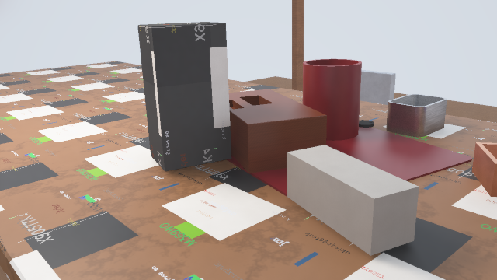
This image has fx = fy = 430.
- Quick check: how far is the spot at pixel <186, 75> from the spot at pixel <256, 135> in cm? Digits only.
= 9.3
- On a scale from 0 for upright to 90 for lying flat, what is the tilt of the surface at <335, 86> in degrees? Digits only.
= 0
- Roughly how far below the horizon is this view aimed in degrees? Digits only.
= 17
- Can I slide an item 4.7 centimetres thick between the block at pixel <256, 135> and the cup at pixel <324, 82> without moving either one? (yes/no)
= no
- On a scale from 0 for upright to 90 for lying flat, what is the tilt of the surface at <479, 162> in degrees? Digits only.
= 0
